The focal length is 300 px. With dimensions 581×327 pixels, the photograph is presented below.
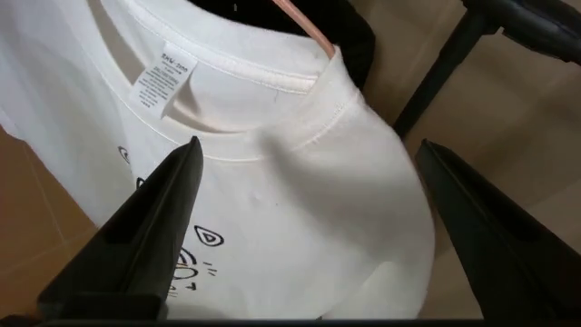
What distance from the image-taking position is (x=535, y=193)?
50.3 cm

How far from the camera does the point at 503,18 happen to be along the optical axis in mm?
215

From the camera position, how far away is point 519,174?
0.51 meters

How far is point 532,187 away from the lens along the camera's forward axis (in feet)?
1.65

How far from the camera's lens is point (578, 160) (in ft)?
1.43

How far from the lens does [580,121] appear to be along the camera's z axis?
41.8 cm

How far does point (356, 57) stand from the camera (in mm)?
489

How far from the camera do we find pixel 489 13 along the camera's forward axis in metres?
0.22
